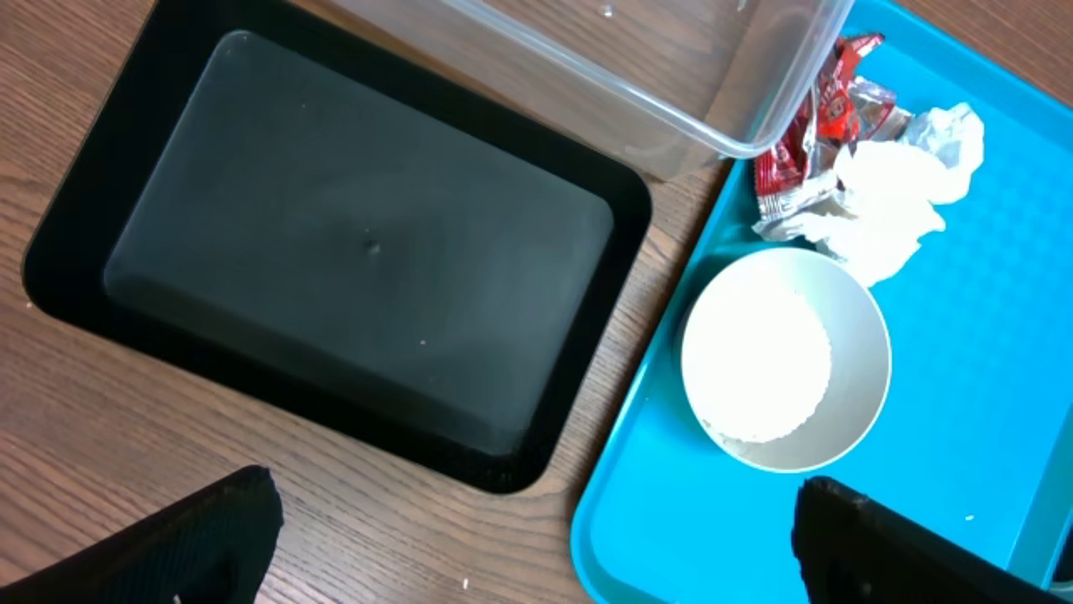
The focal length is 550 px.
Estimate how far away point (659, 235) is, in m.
0.335
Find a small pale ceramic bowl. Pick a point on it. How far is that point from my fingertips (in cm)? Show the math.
Where the fingertips would meet: pixel (533, 497), depth ≈ 9.5 cm
Small pale ceramic bowl: pixel (780, 270), depth ≈ 31.8 cm
Ahead = object depth − fingertip depth = 31.8 − 9.5 = 22.3 cm
Right of the fingertips ≈ 14.2 cm
Down from the fingertips ≈ -5.3 cm
Total distance = √(ahead² + right² + down²) = √(22.3² + 14.2² + (-5.3)²) = 27.0 cm
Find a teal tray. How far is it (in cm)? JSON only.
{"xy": [963, 458], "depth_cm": 35.4}
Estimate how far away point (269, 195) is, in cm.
30.5
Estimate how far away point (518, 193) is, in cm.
32.1
